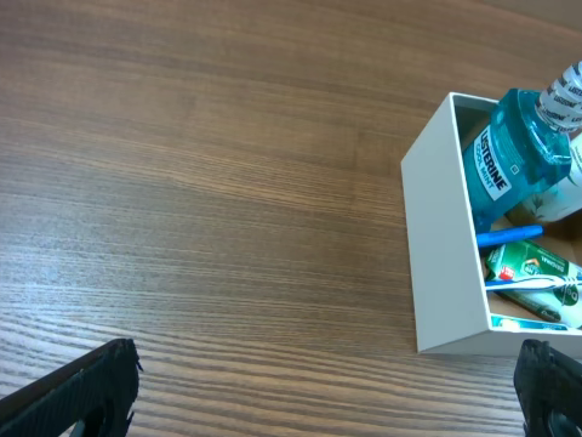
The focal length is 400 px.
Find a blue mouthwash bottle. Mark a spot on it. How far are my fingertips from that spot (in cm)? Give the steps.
Where the fingertips would meet: at (325, 359), depth ≈ 9.5 cm
Blue mouthwash bottle: at (518, 153), depth ≈ 27.3 cm
Forward = object depth − fingertip depth = 27.3 − 9.5 = 17.8 cm
Right of the fingertips ≈ 13.3 cm
Down from the fingertips ≈ -8.0 cm
Distance = √(forward² + right² + down²) = √(17.8² + 13.3² + (-8.0)²) = 23.6 cm
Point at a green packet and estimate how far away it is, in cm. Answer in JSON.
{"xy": [520, 260], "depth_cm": 34.3}
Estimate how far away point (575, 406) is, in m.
0.07
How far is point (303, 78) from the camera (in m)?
0.42
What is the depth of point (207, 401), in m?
0.27
